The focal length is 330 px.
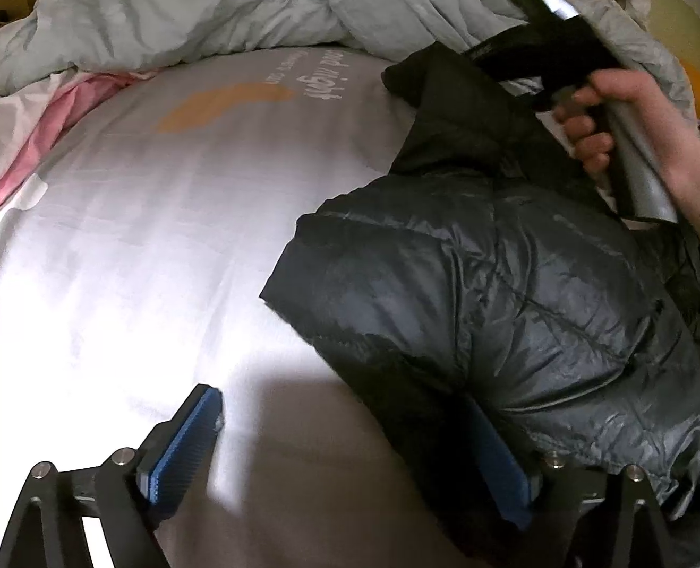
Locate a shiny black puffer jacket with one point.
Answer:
(523, 319)

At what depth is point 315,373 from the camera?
0.367 ft

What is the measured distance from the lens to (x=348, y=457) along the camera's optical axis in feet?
0.310

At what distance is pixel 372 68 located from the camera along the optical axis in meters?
0.348

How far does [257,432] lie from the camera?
9.6cm

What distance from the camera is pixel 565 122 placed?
0.569 feet

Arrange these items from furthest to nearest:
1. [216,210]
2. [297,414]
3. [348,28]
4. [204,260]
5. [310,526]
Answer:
1. [348,28]
2. [216,210]
3. [204,260]
4. [297,414]
5. [310,526]

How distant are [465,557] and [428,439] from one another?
1.82 inches

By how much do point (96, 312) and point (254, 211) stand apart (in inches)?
3.71

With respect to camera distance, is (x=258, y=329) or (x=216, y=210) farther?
(x=216, y=210)

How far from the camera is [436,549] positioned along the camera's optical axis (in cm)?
7.6

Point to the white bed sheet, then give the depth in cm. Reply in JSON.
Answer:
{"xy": [151, 239], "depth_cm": 14.4}

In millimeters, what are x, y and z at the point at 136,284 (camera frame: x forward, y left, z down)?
(126, 97, -1)

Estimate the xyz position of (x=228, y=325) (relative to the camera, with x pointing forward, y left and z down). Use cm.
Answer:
(12.0, 4.7, 1.6)

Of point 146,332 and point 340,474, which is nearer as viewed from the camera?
point 340,474

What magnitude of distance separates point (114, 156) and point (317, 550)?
0.287 metres

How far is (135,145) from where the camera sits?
0.208m

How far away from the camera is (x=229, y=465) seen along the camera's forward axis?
0.288 ft

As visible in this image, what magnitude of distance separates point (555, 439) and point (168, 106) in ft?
1.272
